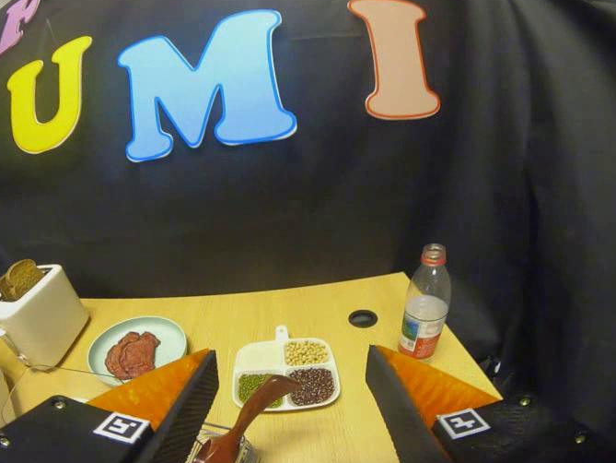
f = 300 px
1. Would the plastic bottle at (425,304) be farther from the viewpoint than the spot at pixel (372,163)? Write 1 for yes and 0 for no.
0
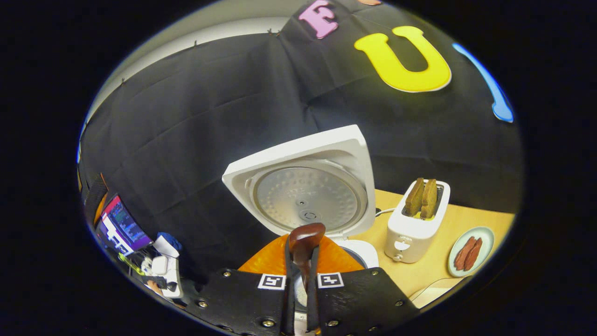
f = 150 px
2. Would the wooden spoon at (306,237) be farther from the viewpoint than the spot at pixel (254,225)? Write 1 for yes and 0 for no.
0
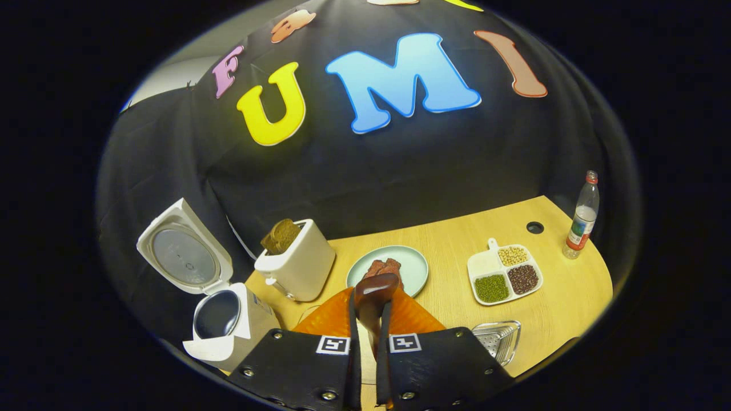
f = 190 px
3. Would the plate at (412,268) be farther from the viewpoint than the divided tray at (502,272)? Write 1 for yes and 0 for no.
1
